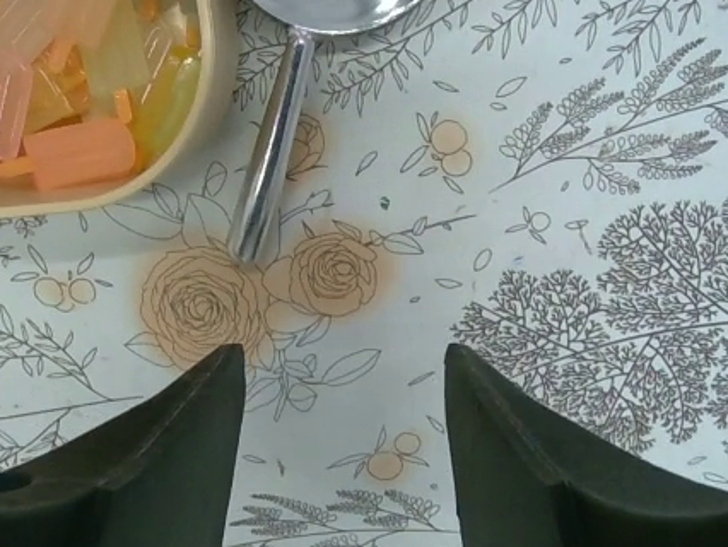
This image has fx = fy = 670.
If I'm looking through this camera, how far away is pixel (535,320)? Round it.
21cm

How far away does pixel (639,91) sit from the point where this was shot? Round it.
19cm

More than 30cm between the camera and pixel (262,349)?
no

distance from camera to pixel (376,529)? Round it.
23cm

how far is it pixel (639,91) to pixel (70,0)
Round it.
15cm

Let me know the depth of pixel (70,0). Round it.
16cm

